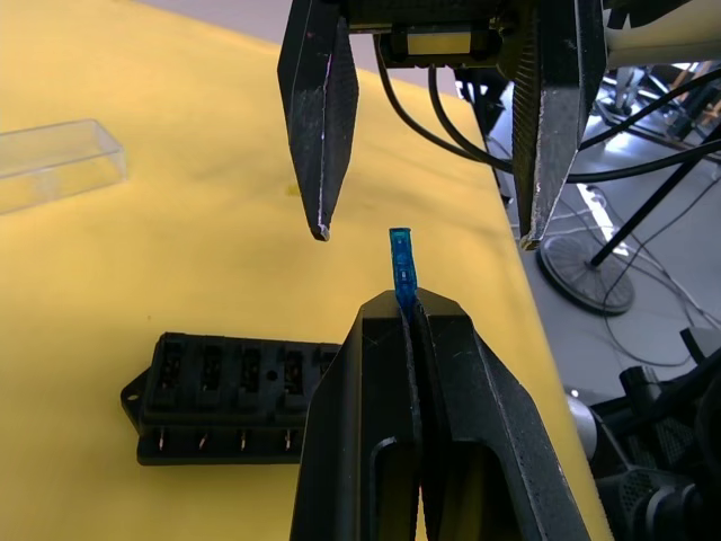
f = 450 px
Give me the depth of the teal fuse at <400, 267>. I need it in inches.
about 4 inches
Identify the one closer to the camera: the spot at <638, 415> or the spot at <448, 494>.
the spot at <448, 494>
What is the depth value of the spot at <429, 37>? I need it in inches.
about 5 inches
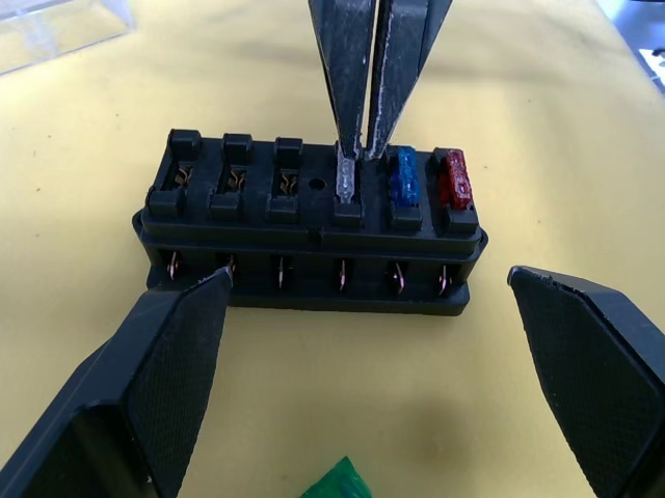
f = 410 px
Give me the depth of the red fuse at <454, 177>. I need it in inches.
about 5 inches
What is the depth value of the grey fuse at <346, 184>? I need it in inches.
about 4 inches
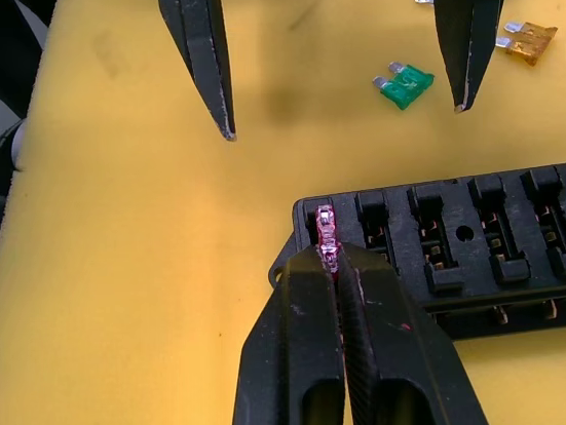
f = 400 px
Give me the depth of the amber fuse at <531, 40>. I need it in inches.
about 6 inches
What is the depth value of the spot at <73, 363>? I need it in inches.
about 5 inches
